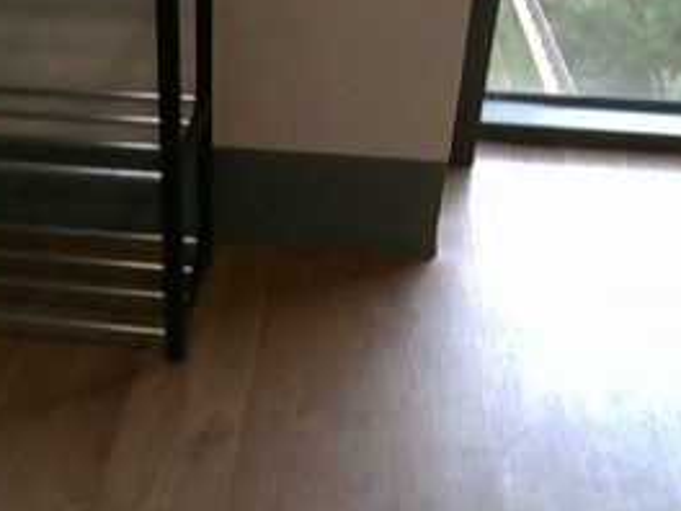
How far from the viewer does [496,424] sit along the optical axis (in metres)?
0.95

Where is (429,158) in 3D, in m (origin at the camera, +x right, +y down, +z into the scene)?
(0.095, -0.107, 1.193)

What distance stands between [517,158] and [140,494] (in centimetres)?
84.0

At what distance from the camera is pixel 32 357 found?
38.40 inches

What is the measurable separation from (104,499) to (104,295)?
309 millimetres

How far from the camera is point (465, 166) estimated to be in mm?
1450

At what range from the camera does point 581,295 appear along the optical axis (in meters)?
1.17

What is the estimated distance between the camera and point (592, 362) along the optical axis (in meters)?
1.05

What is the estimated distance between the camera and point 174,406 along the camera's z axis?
92.6 cm

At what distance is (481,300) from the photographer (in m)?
1.14

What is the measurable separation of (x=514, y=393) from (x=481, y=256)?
267mm

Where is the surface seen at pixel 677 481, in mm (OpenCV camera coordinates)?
(277, 190, 902)

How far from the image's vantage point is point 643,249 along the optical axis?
1277 mm

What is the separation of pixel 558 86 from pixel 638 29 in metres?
0.12

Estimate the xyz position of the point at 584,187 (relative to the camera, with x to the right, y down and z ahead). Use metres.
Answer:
(0.312, -0.087, 1.420)

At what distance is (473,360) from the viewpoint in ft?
3.40

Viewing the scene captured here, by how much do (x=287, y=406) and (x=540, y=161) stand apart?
0.69m
